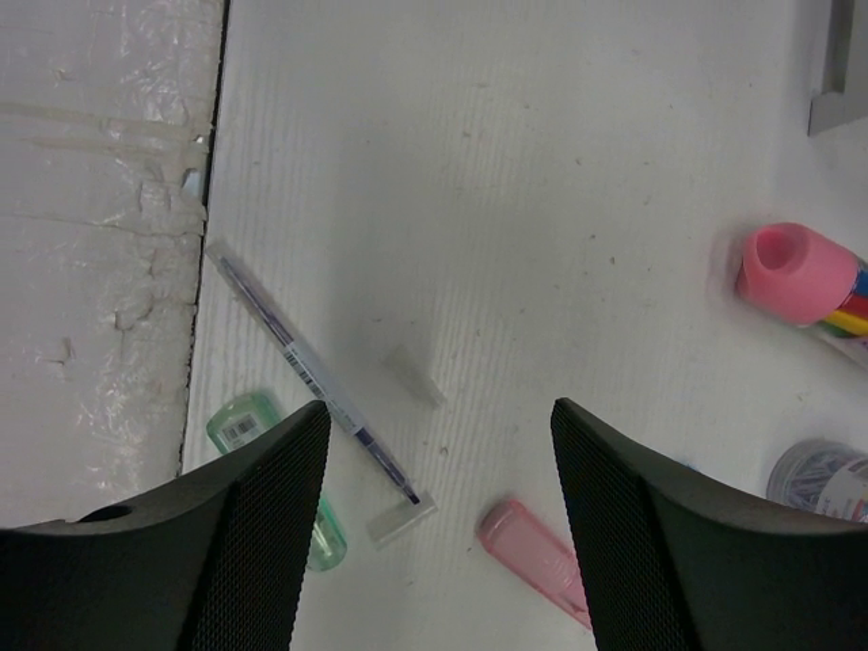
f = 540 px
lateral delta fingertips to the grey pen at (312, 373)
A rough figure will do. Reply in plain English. 6 centimetres to the left.
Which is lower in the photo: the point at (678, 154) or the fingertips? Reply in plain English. In the photo, the fingertips appear lower than the point at (678, 154).
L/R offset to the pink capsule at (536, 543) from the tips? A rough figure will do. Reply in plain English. Something like 4 centimetres to the right.
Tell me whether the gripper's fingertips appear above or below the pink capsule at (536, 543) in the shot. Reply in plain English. In the shot, the gripper's fingertips are above the pink capsule at (536, 543).
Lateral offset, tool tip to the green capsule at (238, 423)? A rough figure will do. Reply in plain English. Probably 8 centimetres to the left.
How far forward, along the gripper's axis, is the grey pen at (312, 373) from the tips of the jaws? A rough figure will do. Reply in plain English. About 5 centimetres along the axis.
